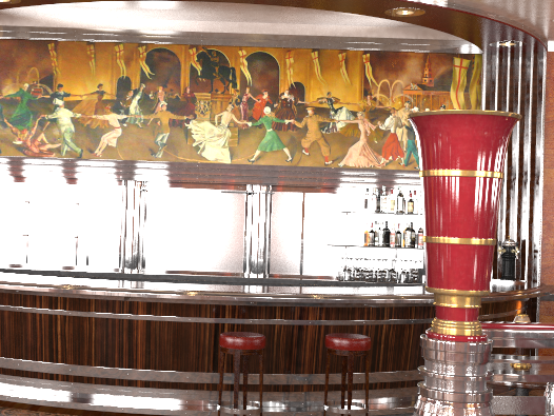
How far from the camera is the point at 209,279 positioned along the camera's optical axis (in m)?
10.2

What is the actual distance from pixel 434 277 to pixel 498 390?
6162 millimetres

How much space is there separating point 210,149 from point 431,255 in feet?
24.0

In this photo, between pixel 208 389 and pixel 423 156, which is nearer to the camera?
pixel 423 156

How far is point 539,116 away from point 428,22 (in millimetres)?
2138

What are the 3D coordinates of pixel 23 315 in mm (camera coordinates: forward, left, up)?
(7637, 2108, -898)

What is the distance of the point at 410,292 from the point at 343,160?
8.99 feet

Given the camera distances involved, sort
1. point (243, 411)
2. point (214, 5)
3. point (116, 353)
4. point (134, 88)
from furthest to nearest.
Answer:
1. point (134, 88)
2. point (214, 5)
3. point (116, 353)
4. point (243, 411)

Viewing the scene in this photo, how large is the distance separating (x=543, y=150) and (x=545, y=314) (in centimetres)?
177

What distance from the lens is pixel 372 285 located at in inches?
406

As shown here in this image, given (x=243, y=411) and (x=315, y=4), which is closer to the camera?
(x=243, y=411)

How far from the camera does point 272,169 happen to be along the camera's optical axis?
10.5 metres

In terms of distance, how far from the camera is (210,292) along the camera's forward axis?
289 inches

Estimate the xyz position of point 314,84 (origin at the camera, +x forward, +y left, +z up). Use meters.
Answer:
(10.53, -0.41, 1.38)

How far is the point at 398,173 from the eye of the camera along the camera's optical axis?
34.7 ft

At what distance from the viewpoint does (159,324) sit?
7472 mm

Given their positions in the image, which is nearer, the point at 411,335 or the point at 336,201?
the point at 411,335

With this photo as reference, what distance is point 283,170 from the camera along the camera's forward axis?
1046 centimetres

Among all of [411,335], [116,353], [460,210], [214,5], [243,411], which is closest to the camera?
[460,210]

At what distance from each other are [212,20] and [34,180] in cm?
271

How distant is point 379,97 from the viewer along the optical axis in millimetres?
10594

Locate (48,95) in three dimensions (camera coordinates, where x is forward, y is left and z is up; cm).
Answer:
(1030, 256, 127)

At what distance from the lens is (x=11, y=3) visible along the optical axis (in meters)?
8.44
